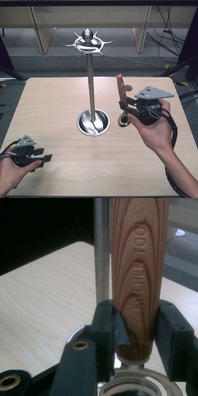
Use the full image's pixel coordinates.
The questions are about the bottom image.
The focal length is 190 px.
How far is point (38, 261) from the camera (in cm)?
55.5
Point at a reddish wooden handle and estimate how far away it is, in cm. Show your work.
Location: (140, 263)
Opposite edges: (112, 280), (161, 280)
Size in pixels = 161 - 112 = 49 px
True size ≈ 2.3 cm
Distance = focal length × true size / size in pixels = 190 × 2.3 / 49 = 8.9 cm
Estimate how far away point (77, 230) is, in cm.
153.4
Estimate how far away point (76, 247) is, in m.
0.624
